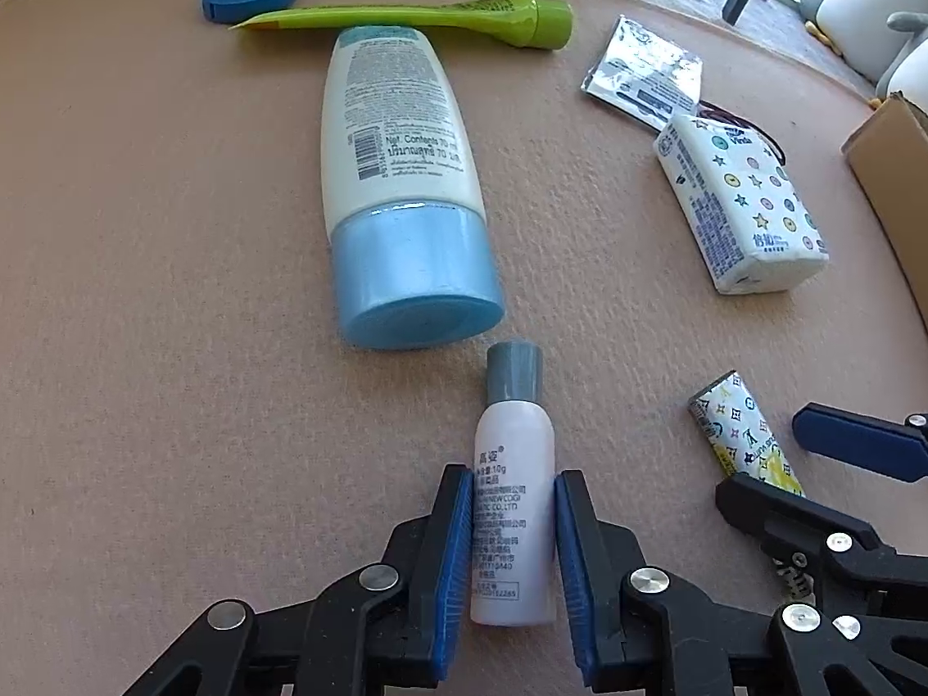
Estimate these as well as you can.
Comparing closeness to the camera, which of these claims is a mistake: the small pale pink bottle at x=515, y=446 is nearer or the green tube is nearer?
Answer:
the green tube is nearer
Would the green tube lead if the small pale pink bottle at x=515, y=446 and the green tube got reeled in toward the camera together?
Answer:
no
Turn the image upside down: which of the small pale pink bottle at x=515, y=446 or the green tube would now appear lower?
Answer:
the green tube
